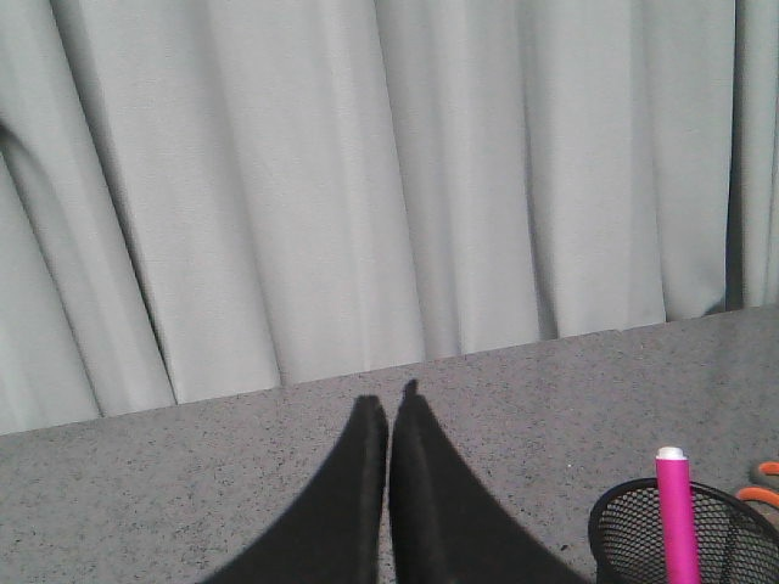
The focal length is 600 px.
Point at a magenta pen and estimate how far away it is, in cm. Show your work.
Location: (672, 462)
Edges: (661, 517), (693, 514)
Span in pixels = sqrt((693 - 661)^2 + (517 - 514)^2) = 32 px
Real span: about 1.5 cm
Depth = focal length * real span / span in pixels = 600 * 1.5 / 32 = 28.1 cm
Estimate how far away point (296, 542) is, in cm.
6.7
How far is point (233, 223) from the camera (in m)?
0.568
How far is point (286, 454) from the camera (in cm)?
52.3
